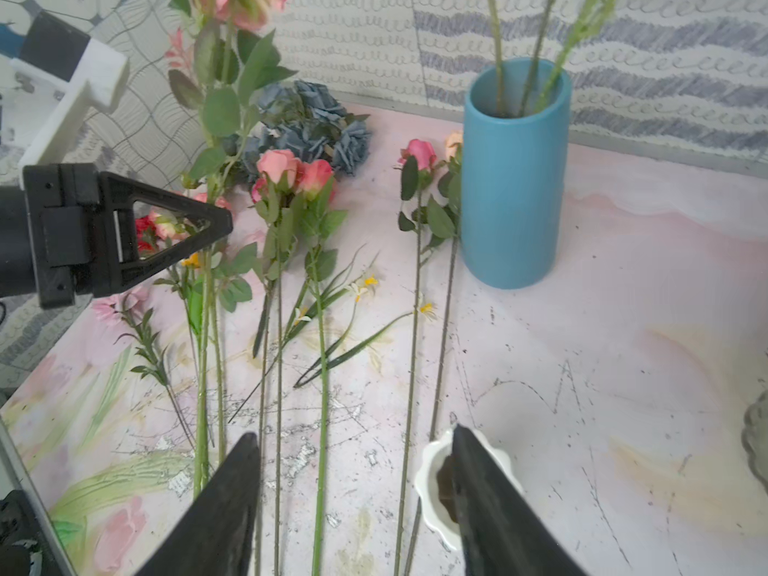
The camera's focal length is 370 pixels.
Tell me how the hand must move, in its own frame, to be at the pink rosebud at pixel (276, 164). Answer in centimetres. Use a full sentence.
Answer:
It's 10.5 centimeters to the left, 5.0 centimeters down and 43.4 centimeters forward.
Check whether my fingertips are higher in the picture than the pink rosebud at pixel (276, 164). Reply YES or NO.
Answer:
NO.
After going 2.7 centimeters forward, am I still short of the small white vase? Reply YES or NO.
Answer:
YES.
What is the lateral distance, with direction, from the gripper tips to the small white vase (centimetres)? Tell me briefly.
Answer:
Close to 3.9 centimeters to the right.
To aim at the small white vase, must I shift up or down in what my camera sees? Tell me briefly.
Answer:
Down, as the camera sees it.
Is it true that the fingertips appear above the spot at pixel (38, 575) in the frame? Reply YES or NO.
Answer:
YES.
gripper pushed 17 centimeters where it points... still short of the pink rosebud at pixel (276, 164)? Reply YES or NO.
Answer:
YES.
